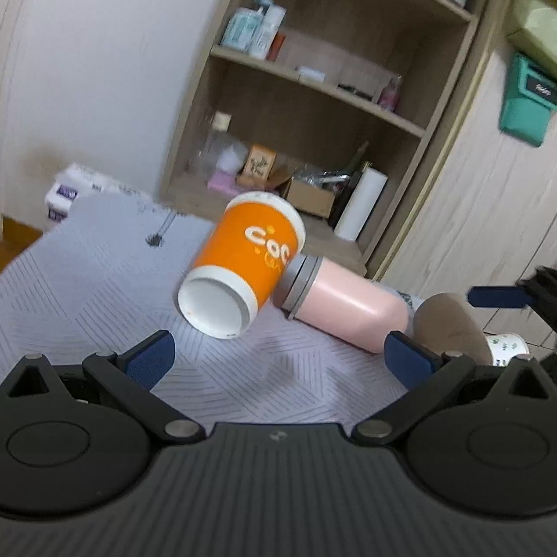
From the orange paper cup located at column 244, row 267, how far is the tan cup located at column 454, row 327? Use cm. 20.8 cm or so.
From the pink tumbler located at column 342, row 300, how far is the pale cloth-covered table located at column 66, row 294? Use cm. 23.6 cm or so.
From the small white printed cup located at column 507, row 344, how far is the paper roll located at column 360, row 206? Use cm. 50.1 cm or so.
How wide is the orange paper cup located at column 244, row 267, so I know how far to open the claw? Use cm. roughly 6.8 cm
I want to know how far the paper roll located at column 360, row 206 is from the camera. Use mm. The paper roll located at column 360, row 206 sits about 753 mm away.
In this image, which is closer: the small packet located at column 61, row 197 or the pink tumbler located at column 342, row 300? The pink tumbler, by the look of it.
